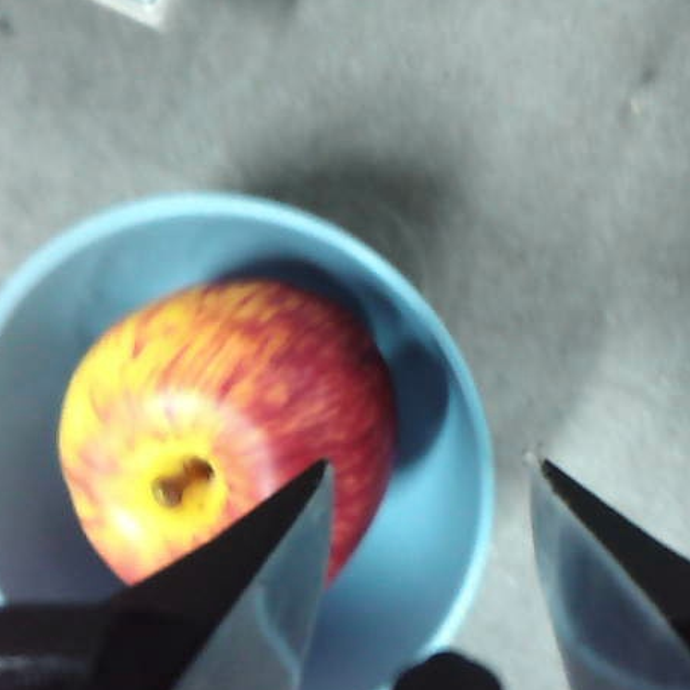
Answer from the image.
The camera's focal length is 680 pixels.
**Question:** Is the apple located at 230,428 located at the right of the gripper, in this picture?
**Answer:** No.

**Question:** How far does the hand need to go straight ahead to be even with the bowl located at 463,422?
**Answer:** About 31 mm.

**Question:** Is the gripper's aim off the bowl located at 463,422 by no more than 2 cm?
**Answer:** Yes.

